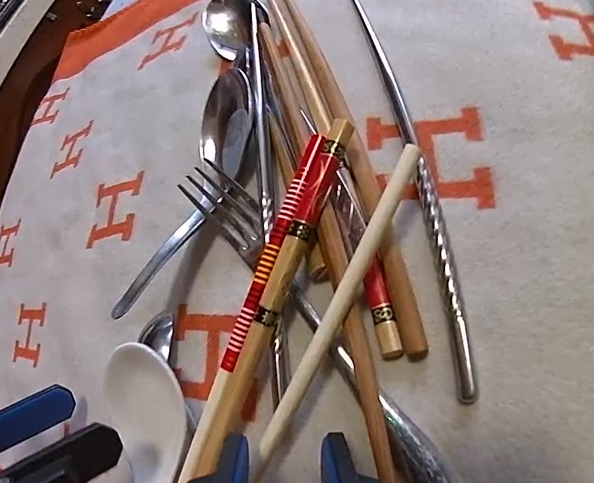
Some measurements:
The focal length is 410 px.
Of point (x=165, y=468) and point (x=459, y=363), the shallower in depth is point (x=459, y=363).
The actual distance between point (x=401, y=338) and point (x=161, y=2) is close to 36.1 cm.
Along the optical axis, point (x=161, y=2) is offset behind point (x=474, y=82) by 17.3 cm.
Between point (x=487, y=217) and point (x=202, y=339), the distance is 11.7 cm.
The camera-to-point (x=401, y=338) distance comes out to 11.9 cm.
